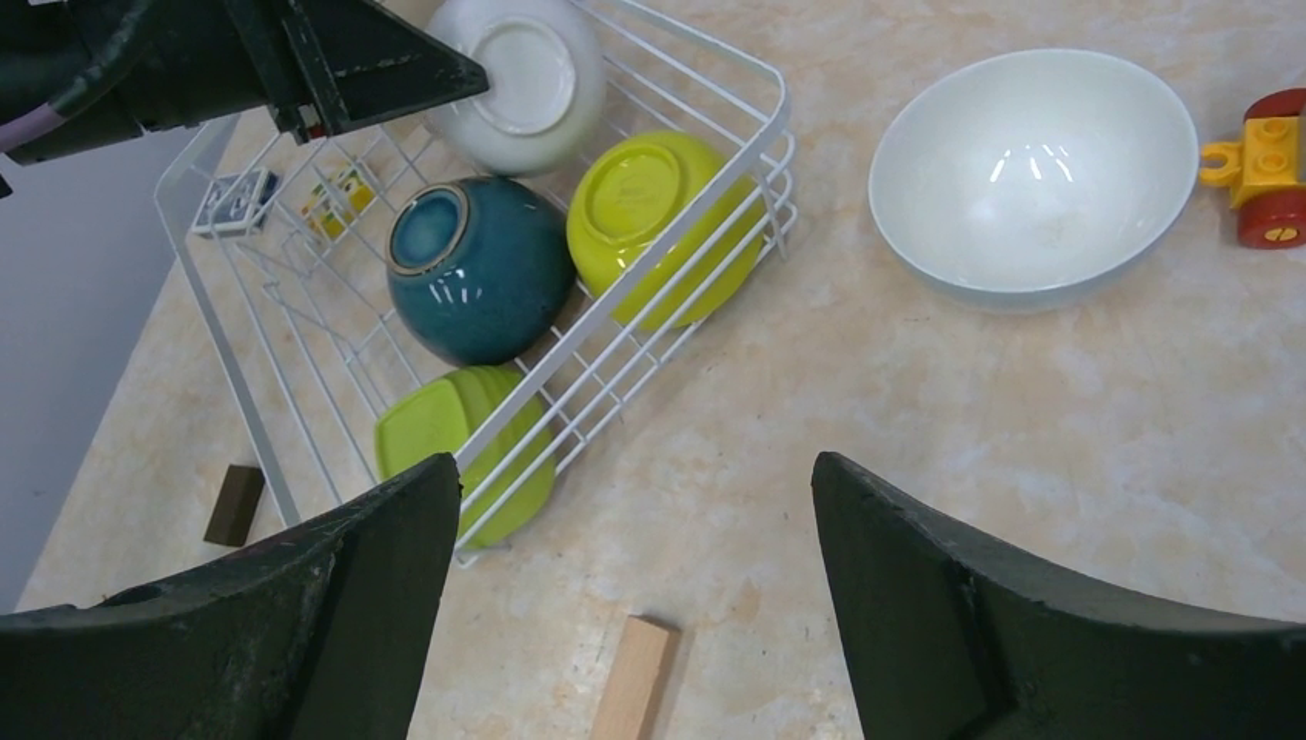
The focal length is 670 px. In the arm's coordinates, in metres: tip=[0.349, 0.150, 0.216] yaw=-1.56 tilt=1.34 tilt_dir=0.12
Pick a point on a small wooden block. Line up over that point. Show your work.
Small wooden block: pixel (646, 648)
Going straight down, the gripper lands at: (825, 582)
Offset right in the picture ≈ -0.088 m
Offset up in the picture ≈ -0.027 m
Picture right, in the arm's axes = (cos(yaw), sin(yaw)) = (cos(-1.56), sin(-1.56)) = (0.011, -1.000)
Picture up, in the arm's axes = (-sin(yaw), cos(yaw)) = (1.000, 0.011)
Move = offset right · picture right + offset up · picture up = -0.088 · (0.011, -1.000) + (-0.027) · (1.000, 0.011) = (-0.028, 0.088) m
Goal = tip + move = (0.349, 0.150) + (-0.028, 0.088) = (0.321, 0.238) m
Length of the move = √((-0.028)² + 0.088²) = 0.092 m
Already lined up (within 0.02 m)? 0.092 ≥ 0.02, so no
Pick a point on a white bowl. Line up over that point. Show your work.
White bowl: pixel (1035, 162)
Going straight down, the gripper lands at: (825, 582)
Offset right in the picture ≈ 0.126 m
Offset up in the picture ≈ 0.175 m
Picture right, in the arm's axes = (cos(yaw), sin(yaw)) = (cos(-1.56), sin(-1.56)) = (0.011, -1.000)
Picture up, in the arm's axes = (-sin(yaw), cos(yaw)) = (1.000, 0.011)
Move = offset right · picture right + offset up · picture up = 0.126 · (0.011, -1.000) + 0.175 · (1.000, 0.011) = (0.176, -0.124) m
Goal = tip + move = (0.349, 0.150) + (0.176, -0.124) = (0.525, 0.026) m
Length of the move = √(0.176² + (-0.124)²) = 0.215 m
Already lined up (within 0.02 m)? 0.215 ≥ 0.02, so no
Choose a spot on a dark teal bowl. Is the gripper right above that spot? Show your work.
Dark teal bowl: pixel (482, 270)
Going straight down, the gripper lands at: (825, 582)
Offset right in the picture ≈ -0.150 m
Offset up in the picture ≈ 0.164 m
Picture right, in the arm's axes = (cos(yaw), sin(yaw)) = (cos(-1.56), sin(-1.56)) = (0.011, -1.000)
Picture up, in the arm's axes = (-sin(yaw), cos(yaw)) = (1.000, 0.011)
Move = offset right · picture right + offset up · picture up = -0.150 · (0.011, -1.000) + 0.164 · (1.000, 0.011) = (0.162, 0.152) m
Goal = tip + move = (0.349, 0.150) + (0.162, 0.152) = (0.511, 0.302) m
Length of the move = √(0.162² + 0.152²) = 0.222 m
Lined up (within 0.02 m)? 0.222 ≥ 0.02, so no
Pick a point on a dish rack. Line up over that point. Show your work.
Dish rack: pixel (713, 99)
Going straight down, the gripper lands at: (825, 582)
Offset right in the picture ≈ -0.036 m
Offset up in the picture ≈ 0.311 m
Picture right, in the arm's axes = (cos(yaw), sin(yaw)) = (cos(-1.56), sin(-1.56)) = (0.011, -1.000)
Picture up, in the arm's axes = (-sin(yaw), cos(yaw)) = (1.000, 0.011)
Move = offset right · picture right + offset up · picture up = -0.036 · (0.011, -1.000) + 0.311 · (1.000, 0.011) = (0.311, 0.039) m
Goal = tip + move = (0.349, 0.150) + (0.311, 0.039) = (0.660, 0.189) m
Length of the move = √(0.311² + 0.039²) = 0.313 m
Already lined up (within 0.02 m)? 0.313 ≥ 0.02, so no
